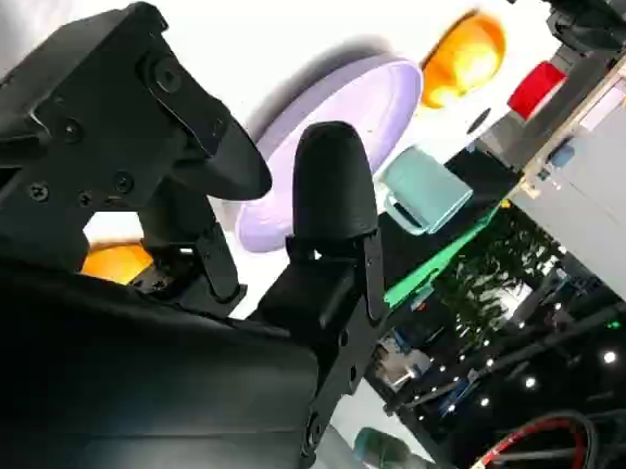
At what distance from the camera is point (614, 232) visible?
7.516 ft

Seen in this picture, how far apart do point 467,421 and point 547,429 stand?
931 millimetres

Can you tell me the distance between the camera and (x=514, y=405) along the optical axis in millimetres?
4846

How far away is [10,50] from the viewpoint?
150 millimetres

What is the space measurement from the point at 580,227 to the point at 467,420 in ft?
11.89

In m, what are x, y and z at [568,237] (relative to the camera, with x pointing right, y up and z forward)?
(1.549, -0.016, 2.515)

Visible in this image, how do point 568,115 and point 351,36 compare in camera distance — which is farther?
point 568,115

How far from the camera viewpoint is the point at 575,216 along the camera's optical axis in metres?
2.42

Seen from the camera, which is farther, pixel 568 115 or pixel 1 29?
pixel 568 115

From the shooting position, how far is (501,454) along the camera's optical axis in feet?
15.81

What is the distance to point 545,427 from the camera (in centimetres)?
449.8

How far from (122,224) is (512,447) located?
5752 millimetres

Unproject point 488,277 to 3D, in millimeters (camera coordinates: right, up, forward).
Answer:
(1724, -422, 4116)

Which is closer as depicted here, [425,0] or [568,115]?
[425,0]

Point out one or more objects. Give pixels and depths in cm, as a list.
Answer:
- mug [423,194]: 52.2 cm
- plate [361,98]: 32.9 cm

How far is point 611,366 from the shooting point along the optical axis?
169.53 inches

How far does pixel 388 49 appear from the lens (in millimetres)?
314

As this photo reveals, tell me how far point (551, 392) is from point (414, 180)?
5.17 meters
